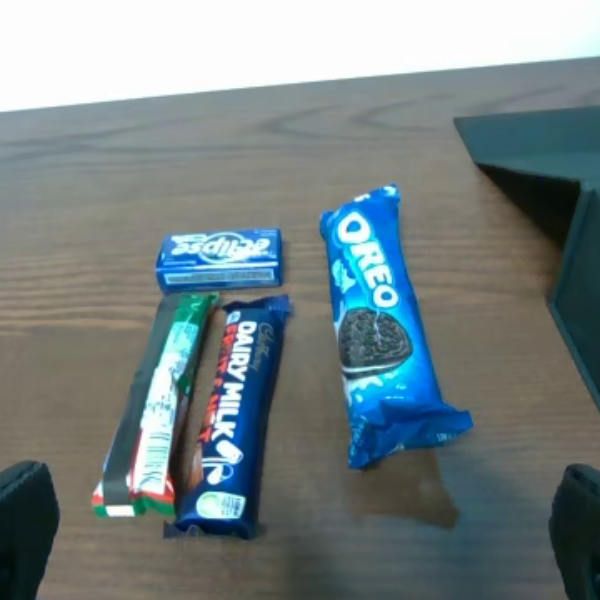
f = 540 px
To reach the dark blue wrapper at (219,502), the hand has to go left.
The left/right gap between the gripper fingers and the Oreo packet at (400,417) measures four centimetres right.
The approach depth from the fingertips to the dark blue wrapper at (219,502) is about nine centimetres.
